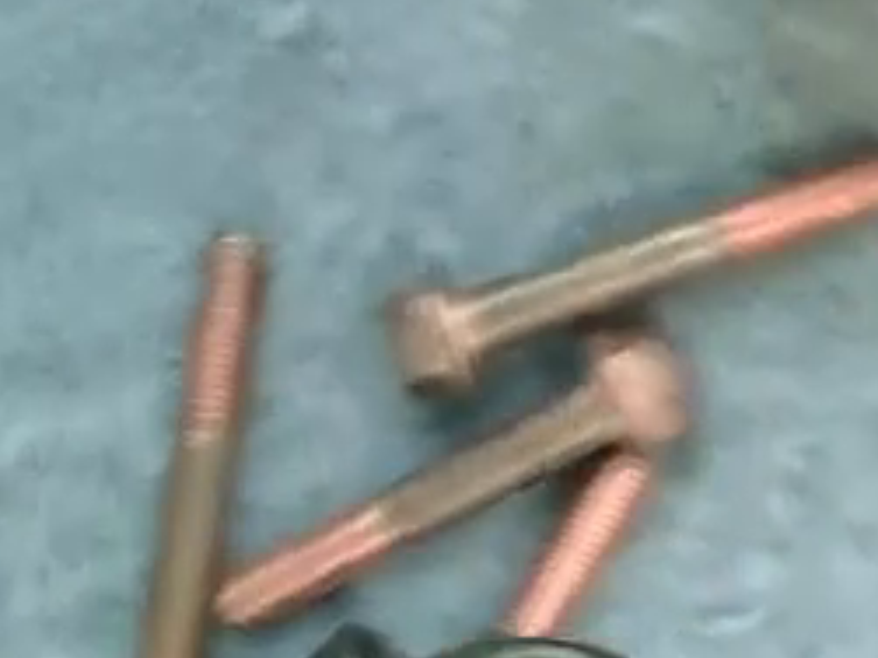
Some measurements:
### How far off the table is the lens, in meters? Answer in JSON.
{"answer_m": 0.221}

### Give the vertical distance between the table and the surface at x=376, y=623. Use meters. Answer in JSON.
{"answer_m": 0.000}

